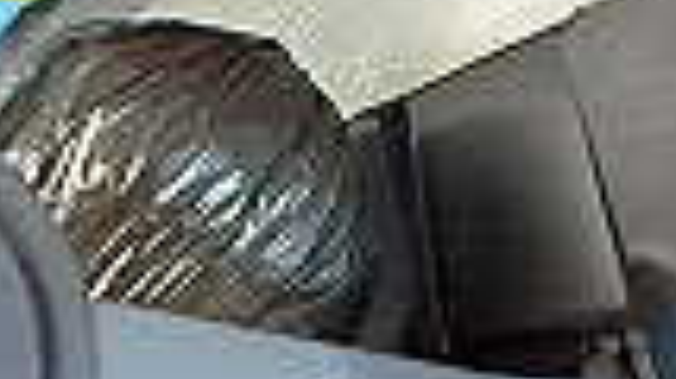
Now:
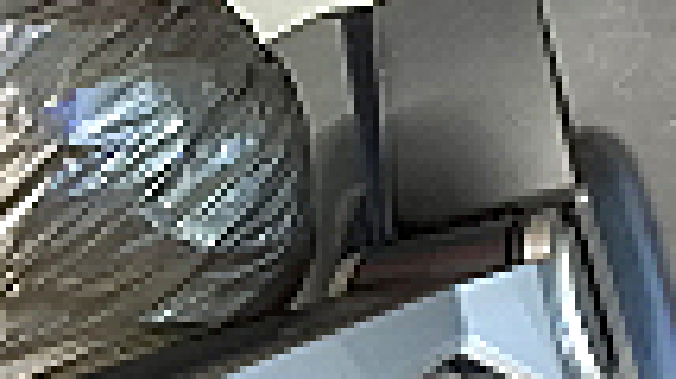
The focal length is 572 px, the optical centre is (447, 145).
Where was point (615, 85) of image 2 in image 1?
[668, 208]
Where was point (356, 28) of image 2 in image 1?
[393, 124]
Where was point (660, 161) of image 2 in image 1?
out of view
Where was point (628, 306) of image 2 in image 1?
out of view
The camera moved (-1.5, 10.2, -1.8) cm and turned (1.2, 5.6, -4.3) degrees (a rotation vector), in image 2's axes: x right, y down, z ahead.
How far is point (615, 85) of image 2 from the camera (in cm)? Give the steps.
In image 1: (668, 208)
Lens distortion: small
Corrected for the turn = (668, 208) rotated by (-1.2, -5.6, 4.3) degrees = (601, 232)
Shift in y = 232 - 85 = 147 px
Pixels from centre = 232 - 145 = 87 px
Depth = (focal length · move down - pixels from centre · move ahead) / shift = (572 · 10.2 - 87 · (-1.8)) / 147 = (5834.4 - (-156.6)) / 147 = 5991 / 147 = 40.8 cm
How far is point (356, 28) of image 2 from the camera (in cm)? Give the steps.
In image 1: (393, 124)
Lens distortion: small
Corrected for the turn = (393, 124) rotated by (-1.2, -5.6, 4.3) degrees = (337, 130)
Shift in y = 130 - 28 = 102 px
Pixels from centre = 130 - 145 = -15 px
Depth = (focal length · move down - pixels from centre · move ahead) / shift = (572 · 10.2 - (-15) · (-1.8)) / 102 = (5834.4 - 27) / 102 = 5807.4 / 102 = 56.9 cm
